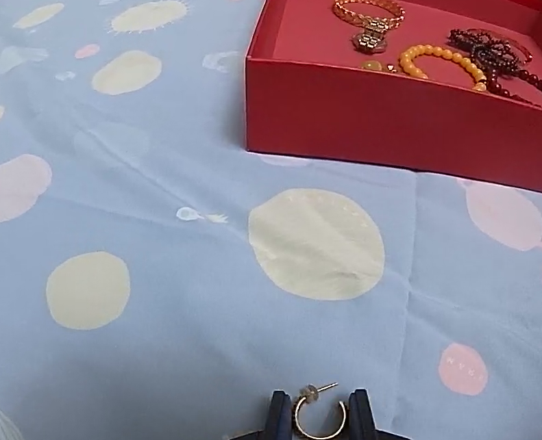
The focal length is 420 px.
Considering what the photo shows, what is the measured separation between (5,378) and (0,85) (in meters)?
0.219

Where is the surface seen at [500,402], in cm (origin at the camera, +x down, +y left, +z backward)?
(6.1, -7.8, -11.9)

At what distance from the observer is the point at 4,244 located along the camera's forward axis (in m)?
0.157

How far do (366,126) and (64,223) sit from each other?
0.132m

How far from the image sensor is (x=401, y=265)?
0.154 metres

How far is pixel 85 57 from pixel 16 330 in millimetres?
199

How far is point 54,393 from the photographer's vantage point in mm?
119

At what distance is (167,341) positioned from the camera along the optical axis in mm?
133

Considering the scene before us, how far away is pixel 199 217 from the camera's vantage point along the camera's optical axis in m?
0.166

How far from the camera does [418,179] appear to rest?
0.603 ft

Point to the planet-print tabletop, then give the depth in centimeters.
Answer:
[112,178], 18.0 centimeters

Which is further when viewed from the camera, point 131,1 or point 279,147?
point 131,1

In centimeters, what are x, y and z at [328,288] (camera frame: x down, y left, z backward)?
(2.4, -2.0, -14.6)

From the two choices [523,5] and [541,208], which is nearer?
[541,208]

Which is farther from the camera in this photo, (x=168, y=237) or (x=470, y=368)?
(x=168, y=237)

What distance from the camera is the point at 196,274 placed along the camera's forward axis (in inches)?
5.88

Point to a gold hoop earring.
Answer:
(319, 422)

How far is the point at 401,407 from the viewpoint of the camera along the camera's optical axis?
0.390ft

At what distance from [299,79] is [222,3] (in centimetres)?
20.6
